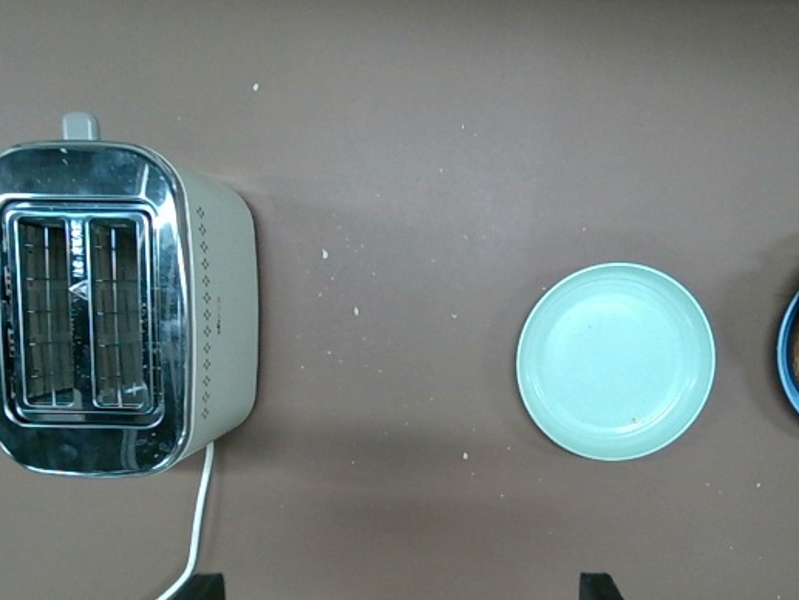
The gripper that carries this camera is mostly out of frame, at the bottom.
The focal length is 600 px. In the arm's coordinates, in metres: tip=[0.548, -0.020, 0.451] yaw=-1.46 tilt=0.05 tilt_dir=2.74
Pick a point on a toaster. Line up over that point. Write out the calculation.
Toaster: at (119, 279)
Going straight down, the gripper lands at: (442, 362)
Offset right in the image: about -0.243 m
Offset up in the image: about 0.090 m
Image right, in the arm's axes = (cos(yaw), sin(yaw)) = (cos(-1.46), sin(-1.46)) = (0.111, -0.994)
Image up, in the arm's axes = (-sin(yaw), cos(yaw)) = (0.994, 0.111)
Move = offset right * image right + offset up * image up = -0.243 * (0.111, -0.994) + 0.090 * (0.994, 0.111) = (0.062, 0.252) m
Goal = tip + move = (0.548, -0.020) + (0.062, 0.252) = (0.610, 0.232) m
Distance to move = sqrt(0.062^2 + 0.252^2) = 0.260 m
Lined up already (within 0.02 m)? 0.260 >= 0.02, so no
